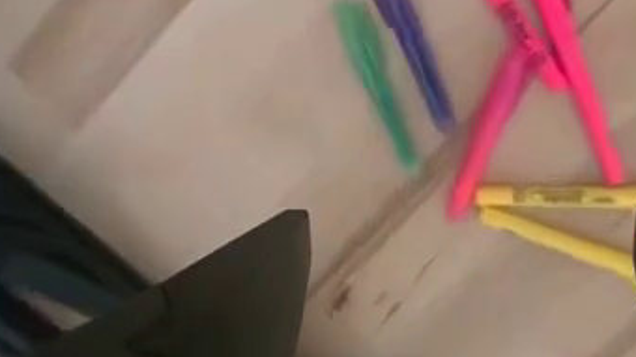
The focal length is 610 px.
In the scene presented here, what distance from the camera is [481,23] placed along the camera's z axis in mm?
265

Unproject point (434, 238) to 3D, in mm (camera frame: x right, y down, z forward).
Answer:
(58, 29, 297)

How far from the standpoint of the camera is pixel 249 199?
0.31m

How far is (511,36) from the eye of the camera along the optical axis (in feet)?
0.86

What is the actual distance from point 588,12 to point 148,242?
9.46 inches

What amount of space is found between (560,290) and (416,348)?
3.12 inches

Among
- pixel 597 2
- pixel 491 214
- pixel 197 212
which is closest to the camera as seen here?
pixel 597 2

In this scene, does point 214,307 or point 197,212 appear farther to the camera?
point 197,212

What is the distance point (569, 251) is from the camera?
0.28 meters

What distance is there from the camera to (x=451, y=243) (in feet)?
0.97

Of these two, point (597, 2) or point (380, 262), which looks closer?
point (597, 2)

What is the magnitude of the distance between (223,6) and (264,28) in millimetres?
21

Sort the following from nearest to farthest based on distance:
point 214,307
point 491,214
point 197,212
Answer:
point 214,307 < point 491,214 < point 197,212

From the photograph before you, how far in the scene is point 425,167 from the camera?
0.29 metres

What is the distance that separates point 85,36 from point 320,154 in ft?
0.40

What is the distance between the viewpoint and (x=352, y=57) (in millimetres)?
279

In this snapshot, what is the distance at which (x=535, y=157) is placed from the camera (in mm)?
277

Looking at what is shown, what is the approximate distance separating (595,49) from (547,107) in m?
0.04

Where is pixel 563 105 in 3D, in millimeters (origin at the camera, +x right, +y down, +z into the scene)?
(115, -34, 268)

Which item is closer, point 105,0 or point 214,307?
point 214,307

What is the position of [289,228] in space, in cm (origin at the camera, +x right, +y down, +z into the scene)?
(-0.4, 0.8, 9.5)

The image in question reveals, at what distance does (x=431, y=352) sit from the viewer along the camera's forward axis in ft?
1.03

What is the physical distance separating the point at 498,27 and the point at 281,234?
20.7 centimetres
